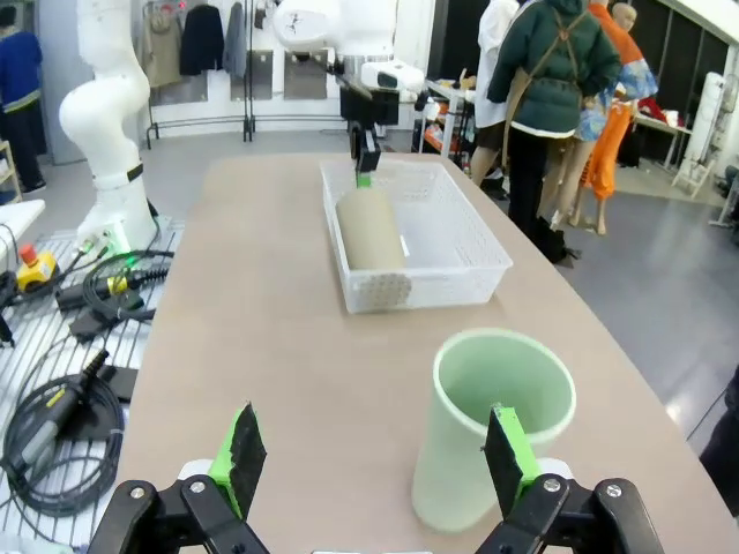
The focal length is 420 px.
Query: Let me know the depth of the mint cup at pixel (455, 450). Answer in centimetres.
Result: 22.3 cm, roughly.
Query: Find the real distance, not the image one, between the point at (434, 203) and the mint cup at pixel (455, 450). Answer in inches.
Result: Around 21.8 in, point to point.
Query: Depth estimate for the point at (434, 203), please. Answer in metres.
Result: It's about 0.716 m away.
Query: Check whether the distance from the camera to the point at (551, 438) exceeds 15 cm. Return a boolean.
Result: true
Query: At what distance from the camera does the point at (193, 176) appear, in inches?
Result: 113.0 in or so.
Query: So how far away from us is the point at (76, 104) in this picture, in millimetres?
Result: It's roughly 550 mm from the lens.
